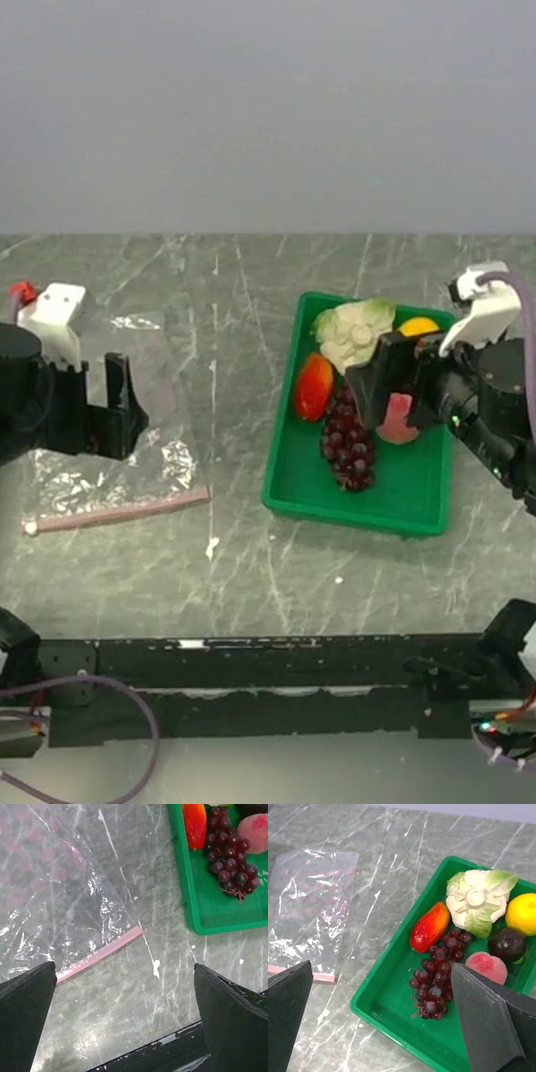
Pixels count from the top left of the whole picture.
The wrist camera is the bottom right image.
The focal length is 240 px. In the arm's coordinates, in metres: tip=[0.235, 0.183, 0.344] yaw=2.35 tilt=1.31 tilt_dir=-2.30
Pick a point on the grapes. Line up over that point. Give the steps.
Grapes: at (437, 980)
Where the gripper would land: (427, 1019)
Offset right in the picture ≈ 0.022 m
Offset up in the picture ≈ 0.061 m
Picture right, in the arm's axes = (cos(yaw), sin(yaw)) = (cos(2.35), sin(2.35)) = (-0.703, 0.711)
Picture up, in the arm's axes = (-sin(yaw), cos(yaw)) = (-0.711, -0.703)
Move = offset right × picture right + offset up × picture up = 0.022 × (-0.703, 0.711) + 0.061 × (-0.711, -0.703) = (-0.059, -0.027) m
New position = tip + move = (0.235, 0.183) + (-0.059, -0.027) = (0.176, 0.156) m
Length of the move = √((-0.059)² + (-0.027)²) = 0.065 m
Already lined up (within 0.02 m)? 0.065 ≥ 0.02, so no
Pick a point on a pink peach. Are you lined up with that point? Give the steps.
Pink peach: at (485, 966)
Where the gripper would land: (427, 1019)
Offset right in the picture ≈ 0.103 m
Offset up in the picture ≈ 0.076 m
Picture right, in the arm's axes = (cos(yaw), sin(yaw)) = (cos(2.35), sin(2.35)) = (-0.703, 0.711)
Picture up, in the arm's axes = (-sin(yaw), cos(yaw)) = (-0.711, -0.703)
Move = offset right × picture right + offset up × picture up = 0.103 × (-0.703, 0.711) + 0.076 × (-0.711, -0.703) = (-0.126, 0.020) m
New position = tip + move = (0.235, 0.183) + (-0.126, 0.020) = (0.109, 0.203) m
Length of the move = √((-0.126)² + 0.020²) = 0.128 m
Lined up (within 0.02 m)? 0.128 ≥ 0.02, so no
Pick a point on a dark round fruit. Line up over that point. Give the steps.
Dark round fruit: at (507, 944)
Where the gripper would land: (427, 1019)
Offset right in the picture ≈ 0.146 m
Offset up in the picture ≈ 0.117 m
Picture right, in the arm's axes = (cos(yaw), sin(yaw)) = (cos(2.35), sin(2.35)) = (-0.703, 0.711)
Picture up, in the arm's axes = (-sin(yaw), cos(yaw)) = (-0.711, -0.703)
Move = offset right × picture right + offset up × picture up = 0.146 × (-0.703, 0.711) + 0.117 × (-0.711, -0.703) = (-0.186, 0.022) m
New position = tip + move = (0.235, 0.183) + (-0.186, 0.022) = (0.049, 0.205) m
Length of the move = √((-0.186)² + 0.022²) = 0.187 m
Already lined up (within 0.02 m)? 0.187 ≥ 0.02, so no
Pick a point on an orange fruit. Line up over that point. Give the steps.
Orange fruit: at (529, 913)
Where the gripper would land: (427, 1019)
Offset right in the picture ≈ 0.192 m
Offset up in the picture ≈ 0.169 m
Picture right, in the arm's axes = (cos(yaw), sin(yaw)) = (cos(2.35), sin(2.35)) = (-0.703, 0.711)
Picture up, in the arm's axes = (-sin(yaw), cos(yaw)) = (-0.711, -0.703)
Move = offset right × picture right + offset up × picture up = 0.192 × (-0.703, 0.711) + 0.169 × (-0.711, -0.703) = (-0.255, 0.018) m
New position = tip + move = (0.235, 0.183) + (-0.255, 0.018) = (-0.020, 0.201) m
Length of the move = √((-0.255)² + 0.018²) = 0.256 m
Already lined up (within 0.02 m)? 0.256 ≥ 0.02, so no
